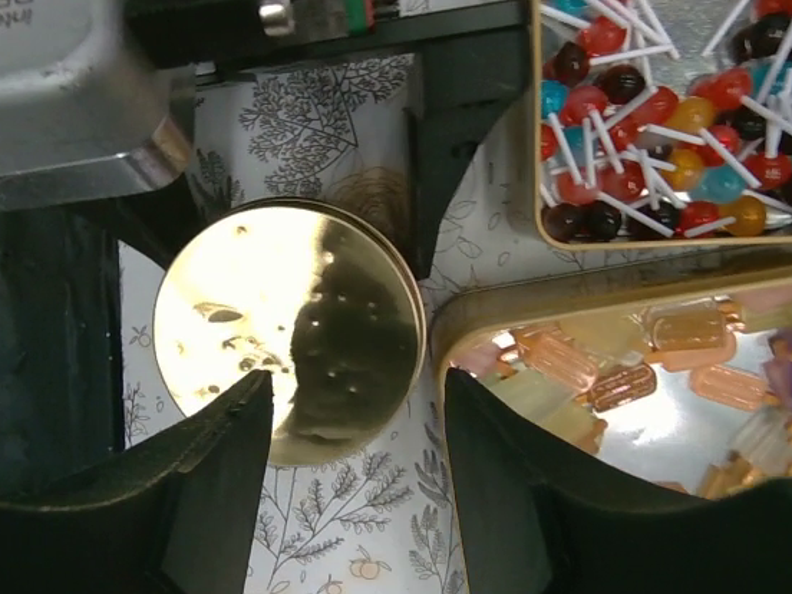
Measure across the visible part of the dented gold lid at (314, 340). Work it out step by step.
Actual span ≈ 7.9 cm
Opposite edges: (174, 262), (407, 392)
Span in pixels = √((407 - 174)² + (392 - 262)²) = 267 px
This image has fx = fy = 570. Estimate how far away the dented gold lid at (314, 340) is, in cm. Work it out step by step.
Distance from the camera = focal length × actual span / span in pixels = 570 × 7.9 / 267 = 16.9 cm
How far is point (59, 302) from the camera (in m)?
0.247
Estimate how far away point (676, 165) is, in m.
0.202
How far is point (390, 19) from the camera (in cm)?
10.9
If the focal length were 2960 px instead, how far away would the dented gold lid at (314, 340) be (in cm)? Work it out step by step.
Distance from the camera = focal length × actual span / span in pixels = 2960 × 7.9 / 267 = 87.6 cm
